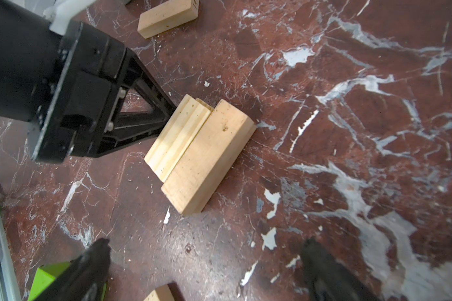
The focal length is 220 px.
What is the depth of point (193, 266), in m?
0.160
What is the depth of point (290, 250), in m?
0.134
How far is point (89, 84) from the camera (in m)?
0.111
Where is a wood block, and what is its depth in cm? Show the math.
Location: (177, 11)
Edges: (137, 30), (198, 1)
Span in pixels = √((198 - 137)² + (30 - 1)²) = 68 px
True span ≈ 7.9 cm
Distance from the camera = focal length × true span / span in pixels = 220 × 7.9 / 68 = 25.6 cm
